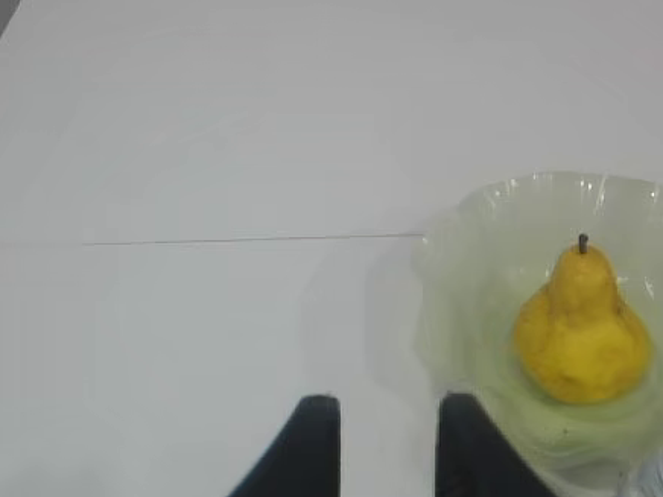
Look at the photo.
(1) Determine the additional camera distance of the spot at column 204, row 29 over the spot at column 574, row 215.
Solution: 260 millimeters.
